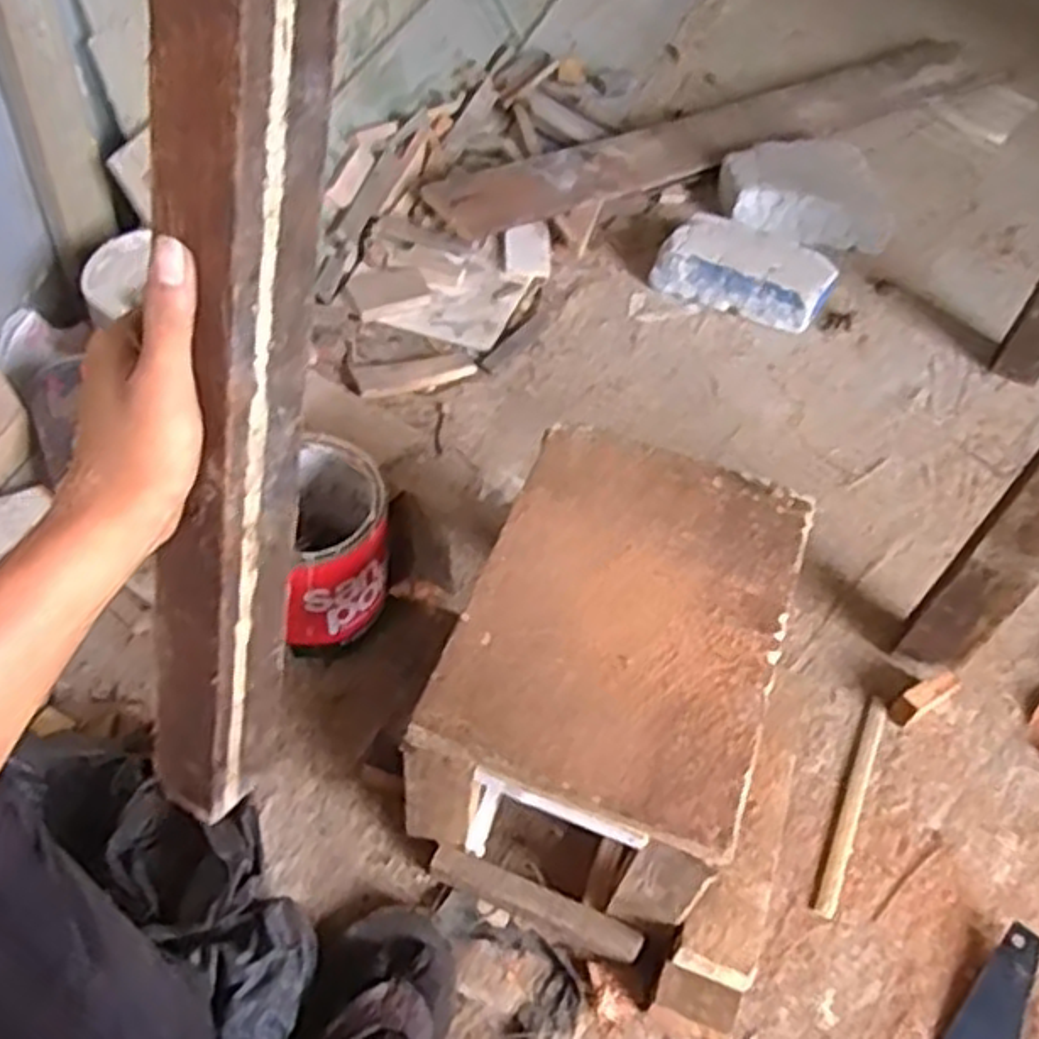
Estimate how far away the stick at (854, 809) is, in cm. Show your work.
Edge pixels: (879, 699), (821, 918)
Real size ≈ 19.9 cm
Size in the image = sqrt((879 - 821)^2 + (918 - 699)^2) = 227 px
Focal length ≈ 990 px
Depth = focal length * real size / size in the image = 990 * 19.9 / 227 = 86.8 cm
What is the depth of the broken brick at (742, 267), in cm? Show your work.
Edge pixels: (660, 245), (825, 299)
Real size ≈ 22.4 cm
Size in the image = sqrt((825 - 660)^2 + (299 - 245)^2) = 174 px
Depth = focal length * real size / size in the image = 990 * 22.4 / 174 = 127.4 cm
